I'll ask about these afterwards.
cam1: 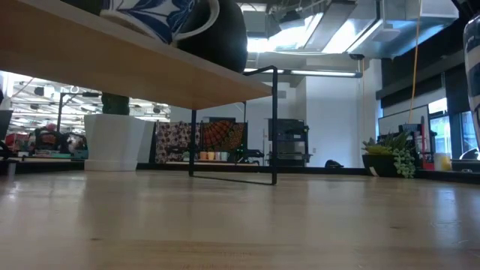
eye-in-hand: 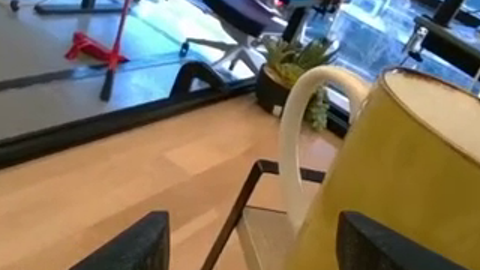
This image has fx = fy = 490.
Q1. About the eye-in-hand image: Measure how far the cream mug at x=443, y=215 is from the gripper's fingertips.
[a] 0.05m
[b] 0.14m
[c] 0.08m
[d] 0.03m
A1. c

